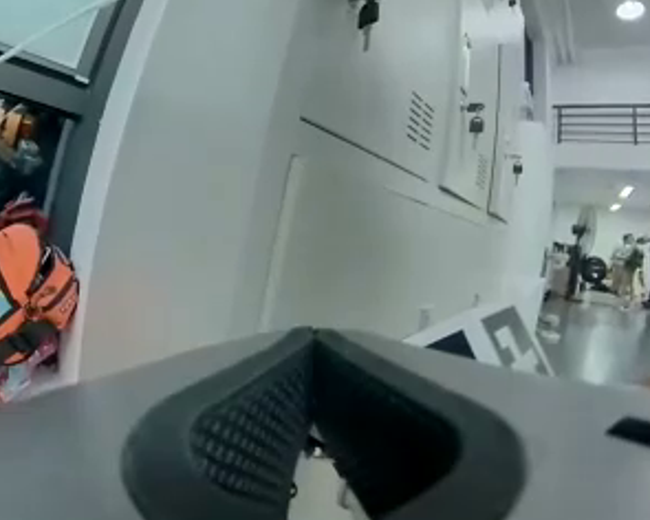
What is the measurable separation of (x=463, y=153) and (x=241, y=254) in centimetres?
43.2

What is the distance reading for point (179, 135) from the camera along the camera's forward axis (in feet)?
1.044

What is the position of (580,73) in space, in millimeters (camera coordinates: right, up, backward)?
(5084, 3266, -4901)

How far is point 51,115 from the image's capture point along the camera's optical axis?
2.133ft

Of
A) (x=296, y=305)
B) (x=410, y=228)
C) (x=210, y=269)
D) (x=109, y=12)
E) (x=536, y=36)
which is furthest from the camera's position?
(x=536, y=36)

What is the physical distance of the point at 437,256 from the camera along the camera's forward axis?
0.502 m

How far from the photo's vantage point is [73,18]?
35.7 cm

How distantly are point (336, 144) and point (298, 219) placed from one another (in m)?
0.076

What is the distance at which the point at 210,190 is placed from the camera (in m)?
0.263

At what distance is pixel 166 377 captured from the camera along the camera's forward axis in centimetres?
8.3

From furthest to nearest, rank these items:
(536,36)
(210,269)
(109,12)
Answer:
1. (536,36)
2. (109,12)
3. (210,269)

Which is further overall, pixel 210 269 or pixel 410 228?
pixel 410 228

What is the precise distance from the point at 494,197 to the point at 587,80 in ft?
22.895

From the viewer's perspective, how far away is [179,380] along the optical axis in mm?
83

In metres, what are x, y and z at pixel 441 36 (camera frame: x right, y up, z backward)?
(0.176, 0.313, -0.395)

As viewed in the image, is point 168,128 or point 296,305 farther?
point 168,128

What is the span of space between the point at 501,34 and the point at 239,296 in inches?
33.44

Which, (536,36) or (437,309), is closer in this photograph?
(437,309)

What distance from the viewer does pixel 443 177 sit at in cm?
45.9

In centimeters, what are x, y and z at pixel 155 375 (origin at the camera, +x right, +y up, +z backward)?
(-4.4, -3.2, -8.4)

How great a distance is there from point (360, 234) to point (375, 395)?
255 mm

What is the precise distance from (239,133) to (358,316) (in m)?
0.226

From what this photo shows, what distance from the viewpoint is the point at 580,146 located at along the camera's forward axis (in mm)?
5121
